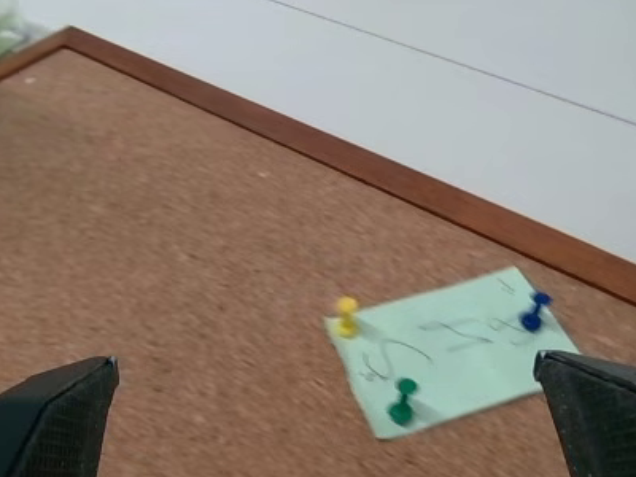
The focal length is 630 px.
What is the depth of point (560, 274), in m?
0.222
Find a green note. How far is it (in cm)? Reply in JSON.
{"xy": [455, 341], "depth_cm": 20.8}
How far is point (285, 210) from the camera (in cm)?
25.6
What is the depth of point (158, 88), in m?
0.327
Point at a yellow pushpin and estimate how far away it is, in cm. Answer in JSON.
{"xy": [345, 306], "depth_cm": 21.2}
